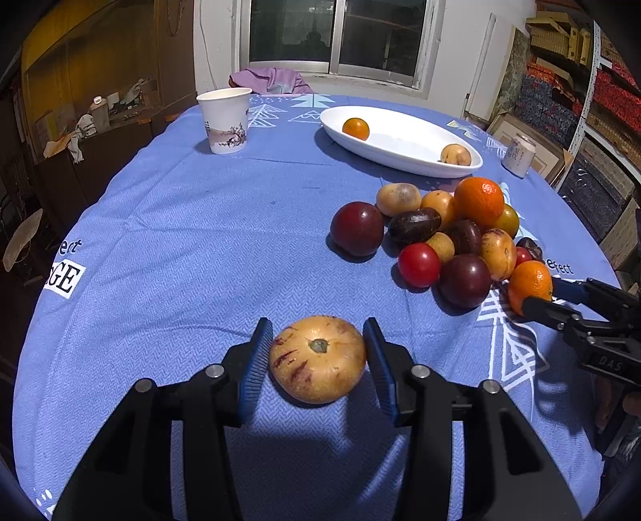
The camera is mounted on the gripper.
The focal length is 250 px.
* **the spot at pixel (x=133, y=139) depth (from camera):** 727 millimetres
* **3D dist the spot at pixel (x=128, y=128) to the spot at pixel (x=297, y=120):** 860 millimetres
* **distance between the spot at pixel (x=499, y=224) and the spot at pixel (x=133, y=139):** 1196 millimetres
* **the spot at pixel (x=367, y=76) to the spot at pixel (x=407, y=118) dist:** 1178 millimetres
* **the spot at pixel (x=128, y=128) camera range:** 685 millimetres
